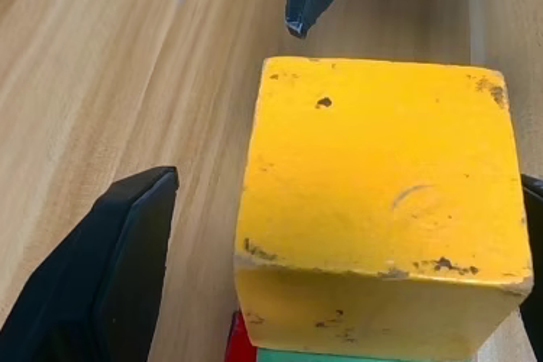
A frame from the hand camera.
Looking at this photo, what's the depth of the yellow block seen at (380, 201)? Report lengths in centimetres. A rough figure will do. 8
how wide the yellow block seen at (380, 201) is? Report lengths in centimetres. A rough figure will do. 4
